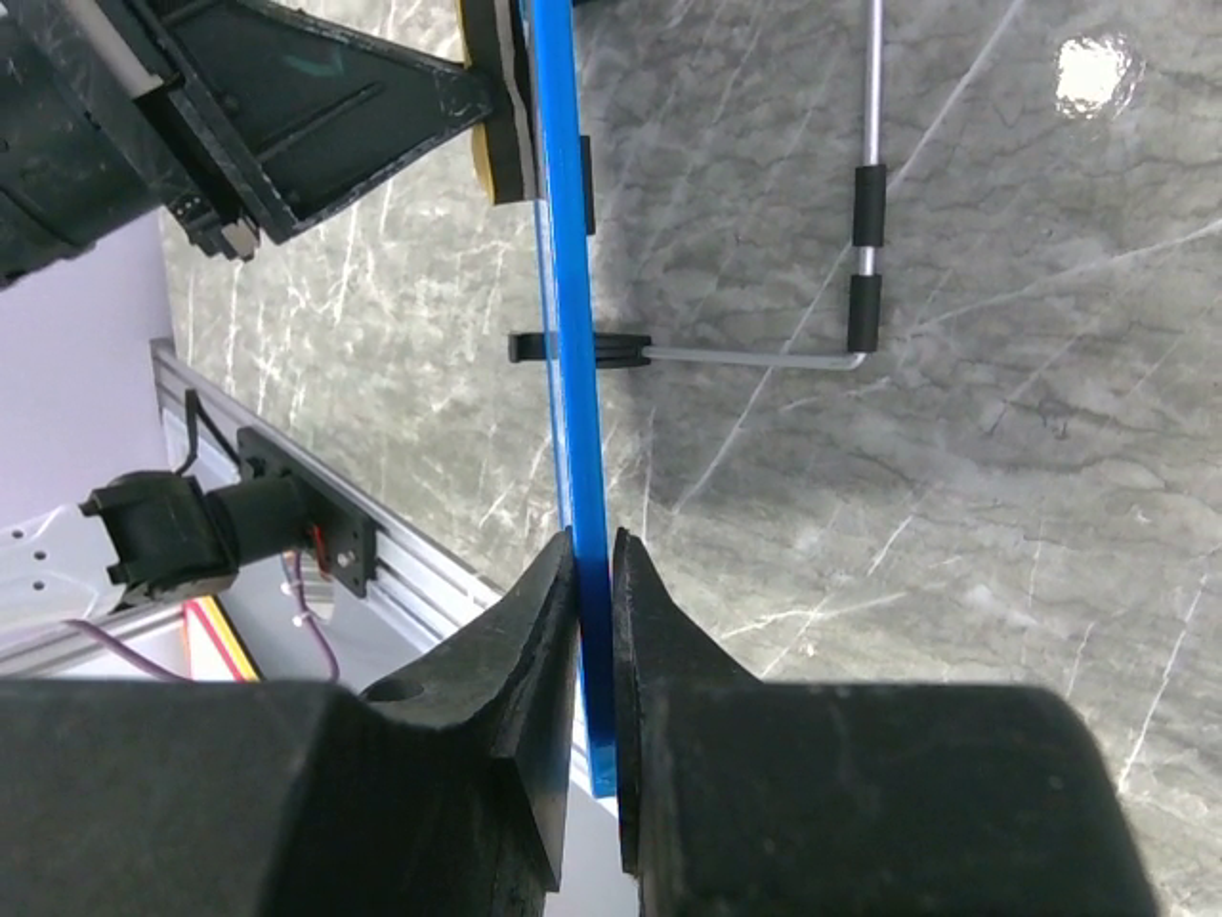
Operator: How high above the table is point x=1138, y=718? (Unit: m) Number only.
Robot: 0.000
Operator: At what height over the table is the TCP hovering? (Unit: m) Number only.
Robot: 0.157
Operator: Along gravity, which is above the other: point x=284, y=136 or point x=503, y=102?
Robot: point x=284, y=136
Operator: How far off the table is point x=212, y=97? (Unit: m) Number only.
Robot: 0.160
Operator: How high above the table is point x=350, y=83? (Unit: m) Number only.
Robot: 0.119
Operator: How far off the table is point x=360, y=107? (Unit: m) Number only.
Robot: 0.117
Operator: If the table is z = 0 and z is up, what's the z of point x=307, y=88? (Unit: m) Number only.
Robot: 0.131
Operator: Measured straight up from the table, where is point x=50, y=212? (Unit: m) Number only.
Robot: 0.197
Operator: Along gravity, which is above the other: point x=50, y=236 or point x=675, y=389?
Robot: point x=50, y=236
